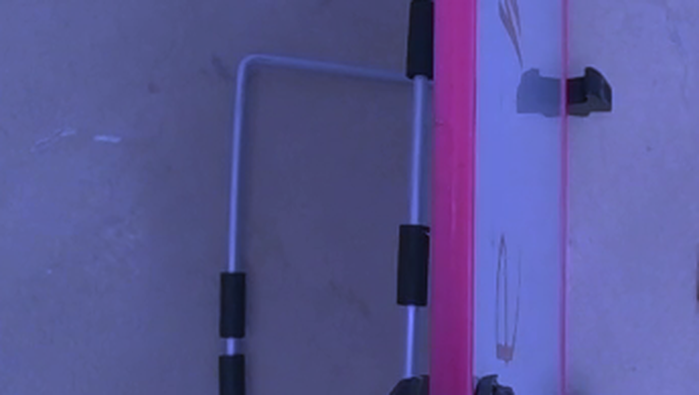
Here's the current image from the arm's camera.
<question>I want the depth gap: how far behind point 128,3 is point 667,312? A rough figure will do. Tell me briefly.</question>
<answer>It's 63 millimetres farther away.</answer>
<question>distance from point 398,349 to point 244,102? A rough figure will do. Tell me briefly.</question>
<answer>Estimated: 124 millimetres.</answer>
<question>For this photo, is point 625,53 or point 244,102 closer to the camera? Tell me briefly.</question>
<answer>Point 244,102 is nearer the lens.</answer>
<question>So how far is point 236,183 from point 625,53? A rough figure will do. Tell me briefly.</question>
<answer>roughly 208 millimetres</answer>
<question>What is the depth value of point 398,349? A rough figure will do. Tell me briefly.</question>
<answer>The depth is 384 millimetres.</answer>
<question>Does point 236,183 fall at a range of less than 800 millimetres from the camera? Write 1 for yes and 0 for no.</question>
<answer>1</answer>
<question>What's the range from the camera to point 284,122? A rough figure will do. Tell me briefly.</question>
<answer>About 379 millimetres from the camera.</answer>
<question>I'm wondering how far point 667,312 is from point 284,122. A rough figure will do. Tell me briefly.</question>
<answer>Looks like 216 millimetres.</answer>
